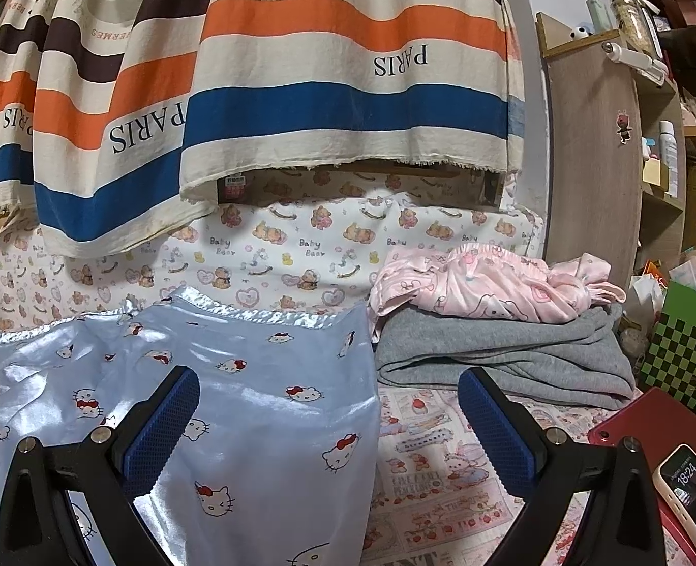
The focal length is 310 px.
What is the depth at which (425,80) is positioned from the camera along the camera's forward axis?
0.357 metres

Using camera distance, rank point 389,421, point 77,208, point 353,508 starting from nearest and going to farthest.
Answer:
point 353,508, point 389,421, point 77,208

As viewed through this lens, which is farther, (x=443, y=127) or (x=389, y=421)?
(x=443, y=127)

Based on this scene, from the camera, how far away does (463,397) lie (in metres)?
0.103

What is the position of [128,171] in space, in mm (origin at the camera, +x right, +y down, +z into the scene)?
(-282, -144, 312)

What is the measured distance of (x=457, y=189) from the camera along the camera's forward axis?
1.770ft

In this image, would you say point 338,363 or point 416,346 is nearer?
point 416,346

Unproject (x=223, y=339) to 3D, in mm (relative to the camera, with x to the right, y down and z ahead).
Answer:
(-143, 67, 338)

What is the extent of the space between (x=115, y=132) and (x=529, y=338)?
51.1 centimetres

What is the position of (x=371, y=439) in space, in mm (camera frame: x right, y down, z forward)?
(16, 100, 182)

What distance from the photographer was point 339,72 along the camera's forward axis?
334mm

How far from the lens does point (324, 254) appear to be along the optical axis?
45.7 centimetres

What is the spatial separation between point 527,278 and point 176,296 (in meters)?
0.434

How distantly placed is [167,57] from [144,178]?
0.179m

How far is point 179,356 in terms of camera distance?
0.279 m

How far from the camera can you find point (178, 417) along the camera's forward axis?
0.083m

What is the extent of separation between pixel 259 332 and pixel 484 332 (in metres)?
0.256

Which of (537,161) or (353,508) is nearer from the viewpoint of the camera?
(353,508)

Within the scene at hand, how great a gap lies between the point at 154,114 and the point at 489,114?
0.470 meters

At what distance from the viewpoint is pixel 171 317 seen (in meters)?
0.345

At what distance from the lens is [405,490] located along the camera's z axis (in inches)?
6.46

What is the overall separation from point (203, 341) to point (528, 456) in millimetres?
334

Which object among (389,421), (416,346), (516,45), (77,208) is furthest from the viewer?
(516,45)
